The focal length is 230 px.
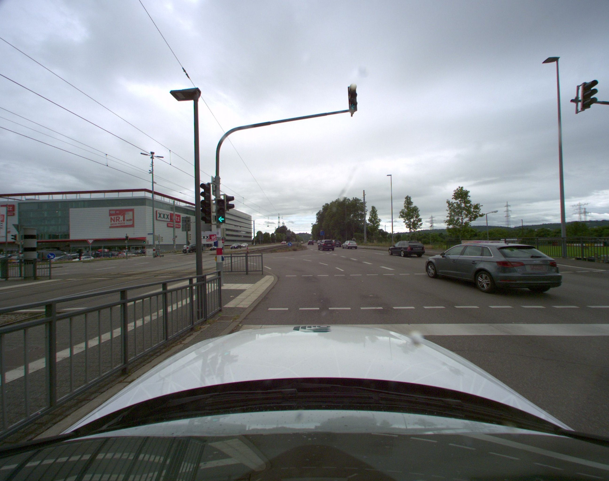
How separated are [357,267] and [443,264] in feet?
16.1

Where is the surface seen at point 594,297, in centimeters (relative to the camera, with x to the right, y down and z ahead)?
(740, 148, 590)

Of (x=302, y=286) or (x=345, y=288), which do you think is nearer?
(x=345, y=288)

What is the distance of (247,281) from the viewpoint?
29.3ft

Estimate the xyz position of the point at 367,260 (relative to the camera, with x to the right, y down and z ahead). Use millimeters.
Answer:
(4402, 1600, 17180)

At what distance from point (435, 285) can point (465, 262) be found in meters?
1.18

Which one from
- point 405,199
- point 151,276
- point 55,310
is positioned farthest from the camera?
point 405,199

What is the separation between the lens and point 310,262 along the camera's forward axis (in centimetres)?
1661

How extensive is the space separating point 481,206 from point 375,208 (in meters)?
24.6

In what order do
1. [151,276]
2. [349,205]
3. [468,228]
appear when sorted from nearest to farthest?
[151,276]
[468,228]
[349,205]

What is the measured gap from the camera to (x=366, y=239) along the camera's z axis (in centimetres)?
5713

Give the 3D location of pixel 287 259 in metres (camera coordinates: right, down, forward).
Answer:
(-1.74, 1.70, 18.98)

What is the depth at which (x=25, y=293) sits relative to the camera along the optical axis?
7.66 m

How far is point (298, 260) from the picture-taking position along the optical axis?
60.0 ft

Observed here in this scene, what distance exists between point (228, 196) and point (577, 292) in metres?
10.8

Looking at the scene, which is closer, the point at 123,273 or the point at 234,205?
the point at 234,205

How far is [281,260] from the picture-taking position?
1831 centimetres

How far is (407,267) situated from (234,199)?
983 centimetres

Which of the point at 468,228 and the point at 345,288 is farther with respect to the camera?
the point at 468,228

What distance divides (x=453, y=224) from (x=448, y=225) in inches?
57.2

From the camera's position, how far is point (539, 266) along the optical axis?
5623mm

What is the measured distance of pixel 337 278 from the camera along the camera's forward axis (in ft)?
30.7

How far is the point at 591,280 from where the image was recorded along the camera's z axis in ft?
27.2
